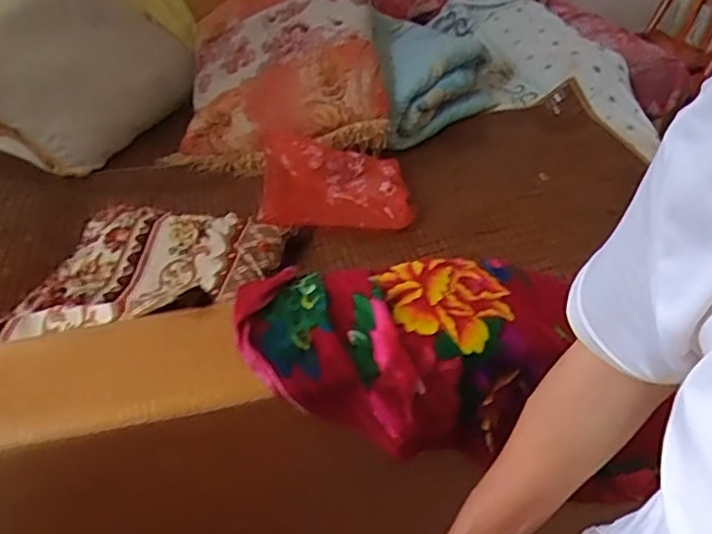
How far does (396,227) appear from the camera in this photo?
1.254 m

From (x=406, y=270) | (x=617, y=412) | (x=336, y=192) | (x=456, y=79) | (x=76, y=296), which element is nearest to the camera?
(x=617, y=412)

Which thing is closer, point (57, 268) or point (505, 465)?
point (505, 465)

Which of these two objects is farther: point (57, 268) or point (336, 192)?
point (336, 192)

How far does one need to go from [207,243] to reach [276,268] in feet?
0.451

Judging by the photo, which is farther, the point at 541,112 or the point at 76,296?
the point at 541,112

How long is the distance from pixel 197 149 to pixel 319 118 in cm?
33.7

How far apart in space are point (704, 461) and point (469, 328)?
1.411ft

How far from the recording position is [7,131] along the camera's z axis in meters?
1.396

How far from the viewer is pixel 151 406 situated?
1.930ft

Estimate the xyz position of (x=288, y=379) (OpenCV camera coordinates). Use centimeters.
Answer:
(-6.9, 11.4, 59.2)

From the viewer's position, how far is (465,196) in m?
1.339

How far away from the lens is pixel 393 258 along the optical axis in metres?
1.233

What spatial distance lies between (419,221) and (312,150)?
0.969ft

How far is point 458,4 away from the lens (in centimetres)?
204.8

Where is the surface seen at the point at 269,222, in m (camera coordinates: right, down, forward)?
(-0.178, -0.092, 1.208)

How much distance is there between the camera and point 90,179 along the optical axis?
1423 millimetres

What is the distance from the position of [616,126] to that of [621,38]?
30.8 centimetres

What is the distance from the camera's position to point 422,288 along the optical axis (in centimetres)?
68.7

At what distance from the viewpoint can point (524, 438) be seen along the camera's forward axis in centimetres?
46.1

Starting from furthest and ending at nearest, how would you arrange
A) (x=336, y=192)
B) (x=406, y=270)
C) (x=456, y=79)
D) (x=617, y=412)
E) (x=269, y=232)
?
(x=456, y=79)
(x=336, y=192)
(x=269, y=232)
(x=406, y=270)
(x=617, y=412)

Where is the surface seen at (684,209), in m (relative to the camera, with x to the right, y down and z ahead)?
(0.136, -0.024, 0.241)

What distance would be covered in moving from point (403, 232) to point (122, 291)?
57.4cm
